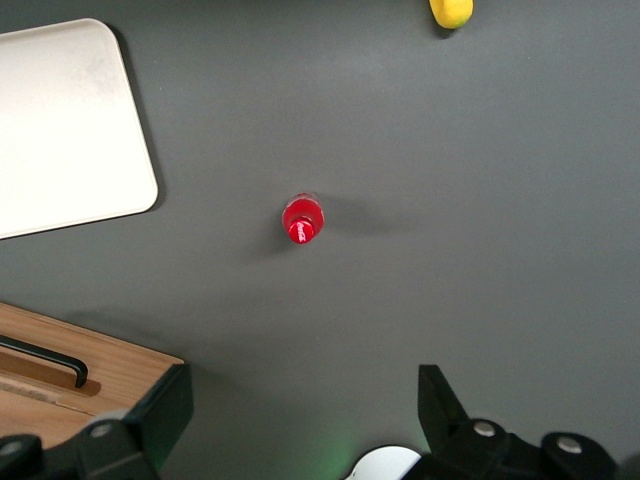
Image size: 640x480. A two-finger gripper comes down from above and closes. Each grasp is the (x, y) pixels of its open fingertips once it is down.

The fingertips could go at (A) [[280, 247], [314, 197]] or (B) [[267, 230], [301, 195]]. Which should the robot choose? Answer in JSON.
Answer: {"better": "A", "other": "slips"}

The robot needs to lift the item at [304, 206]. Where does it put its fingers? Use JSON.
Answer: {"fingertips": [[280, 206], [326, 237]]}

